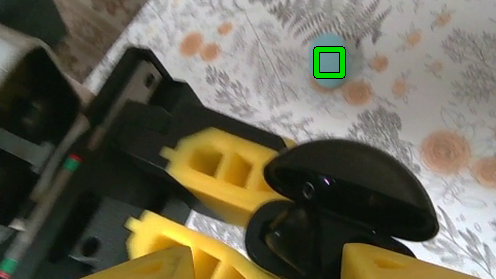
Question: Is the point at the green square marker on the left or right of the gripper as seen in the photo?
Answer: Should be right.

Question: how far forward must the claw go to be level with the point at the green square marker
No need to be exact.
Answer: 338 millimeters.

